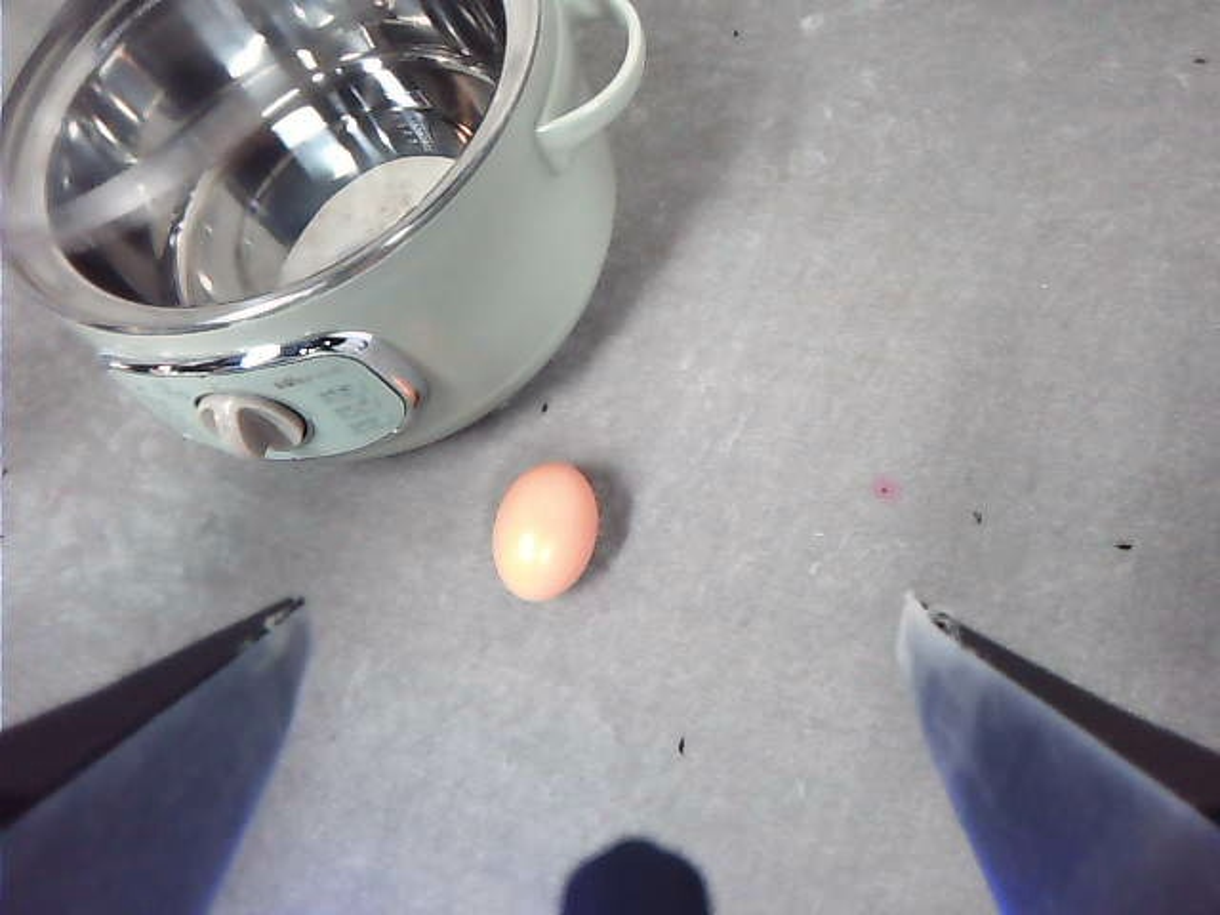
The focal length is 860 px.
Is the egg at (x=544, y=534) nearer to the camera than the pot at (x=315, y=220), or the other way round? egg
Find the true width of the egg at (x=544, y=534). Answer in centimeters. 4.2
